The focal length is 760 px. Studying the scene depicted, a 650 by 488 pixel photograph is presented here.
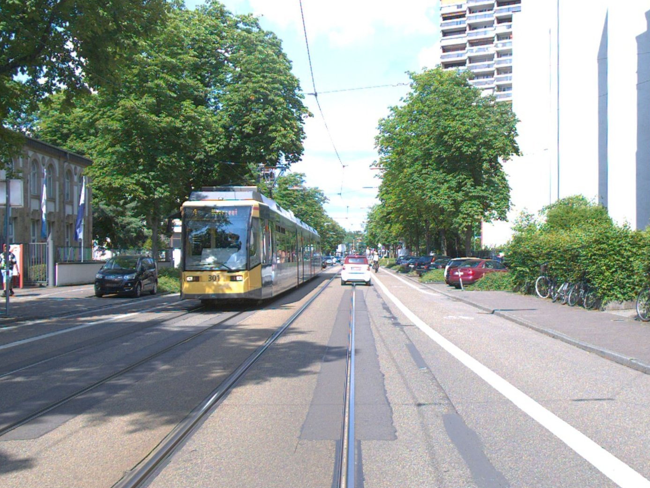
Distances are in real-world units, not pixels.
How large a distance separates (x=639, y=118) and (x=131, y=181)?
24.6 metres

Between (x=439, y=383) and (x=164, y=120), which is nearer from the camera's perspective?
(x=439, y=383)

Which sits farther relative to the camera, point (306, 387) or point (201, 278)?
point (201, 278)

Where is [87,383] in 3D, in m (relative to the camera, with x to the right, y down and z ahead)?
(-2.90, 1.63, 9.42)

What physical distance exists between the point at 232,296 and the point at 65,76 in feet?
25.8

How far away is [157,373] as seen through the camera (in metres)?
10.2

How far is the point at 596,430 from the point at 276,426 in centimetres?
286

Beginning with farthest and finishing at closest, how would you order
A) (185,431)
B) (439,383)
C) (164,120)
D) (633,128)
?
(633,128) > (164,120) > (439,383) > (185,431)

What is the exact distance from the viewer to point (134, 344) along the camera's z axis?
1359 centimetres

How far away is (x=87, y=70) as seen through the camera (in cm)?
2280

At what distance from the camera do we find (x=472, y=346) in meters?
13.0

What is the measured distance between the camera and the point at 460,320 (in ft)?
61.5

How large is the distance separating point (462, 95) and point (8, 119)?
1337 inches

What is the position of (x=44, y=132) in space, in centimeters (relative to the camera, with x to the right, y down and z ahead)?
(-2315, -879, 6413)

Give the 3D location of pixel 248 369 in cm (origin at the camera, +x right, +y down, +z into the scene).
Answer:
(-105, 166, 1060)

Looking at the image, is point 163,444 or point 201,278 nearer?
point 163,444

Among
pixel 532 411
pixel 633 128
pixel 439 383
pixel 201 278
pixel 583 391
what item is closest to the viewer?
pixel 532 411

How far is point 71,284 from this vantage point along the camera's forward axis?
3641 centimetres

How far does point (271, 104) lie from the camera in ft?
148

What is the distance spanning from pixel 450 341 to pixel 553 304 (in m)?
9.50

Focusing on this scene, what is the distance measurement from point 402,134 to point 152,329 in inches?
1715

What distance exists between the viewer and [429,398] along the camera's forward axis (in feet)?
26.8

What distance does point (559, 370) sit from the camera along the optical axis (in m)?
10.1
